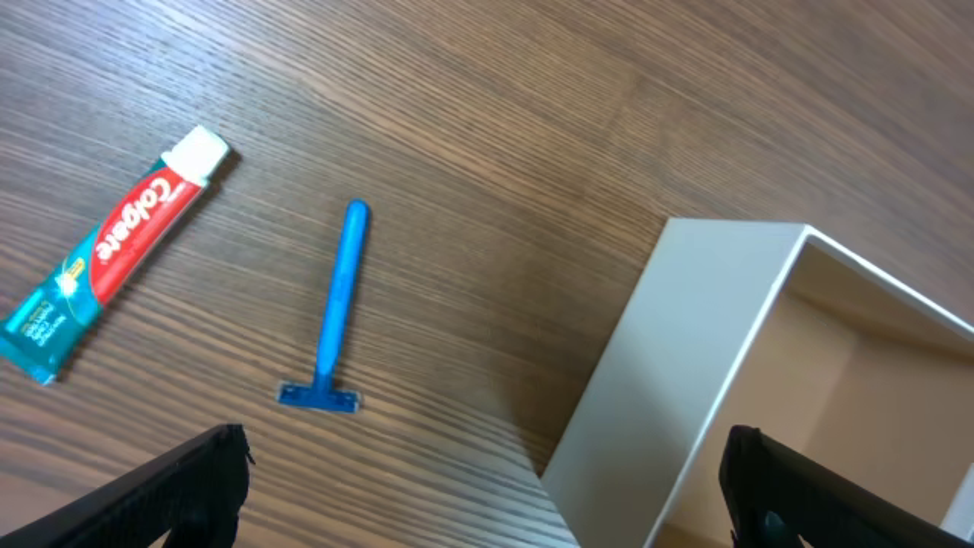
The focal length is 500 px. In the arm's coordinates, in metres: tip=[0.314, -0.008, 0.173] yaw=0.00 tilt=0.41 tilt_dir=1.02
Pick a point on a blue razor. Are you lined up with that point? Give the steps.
Blue razor: pixel (315, 396)
Going straight down, the gripper lands at: (412, 298)
Error right in the picture ~ -0.052 m
Error up in the picture ~ -0.049 m
Picture right, in the arm's axes = (cos(yaw), sin(yaw)) = (cos(0.00), sin(0.00)) = (1.000, 0.000)
Picture up, in the arm's axes = (-sin(yaw), cos(yaw)) = (0.000, 1.000)
Move = error right * picture right + error up * picture up = -0.052 * (1.000, 0.000) + (-0.049) * (0.000, 1.000) = (-0.052, -0.049) m
New position = tip + move = (0.314, -0.008) + (-0.052, -0.049) = (0.262, -0.057) m
Distance to move = sqrt((-0.052)**2 + (-0.049)**2) = 0.071 m
Lined up (within 0.02 m)? 0.071 >= 0.02, so no
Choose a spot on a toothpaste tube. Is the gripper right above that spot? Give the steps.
Toothpaste tube: pixel (46, 326)
Going straight down, the gripper lands at: (412, 298)
Error right in the picture ~ -0.171 m
Error up in the picture ~ -0.007 m
Picture right, in the arm's axes = (cos(yaw), sin(yaw)) = (cos(0.00), sin(0.00)) = (1.000, 0.000)
Picture up, in the arm's axes = (-sin(yaw), cos(yaw)) = (0.000, 1.000)
Move = error right * picture right + error up * picture up = -0.171 * (1.000, 0.000) + (-0.007) * (0.000, 1.000) = (-0.171, -0.007) m
New position = tip + move = (0.314, -0.008) + (-0.171, -0.007) = (0.143, -0.015) m
Distance to move = sqrt((-0.171)**2 + (-0.007)**2) = 0.171 m
Lined up (within 0.02 m)? 0.171 >= 0.02, so no
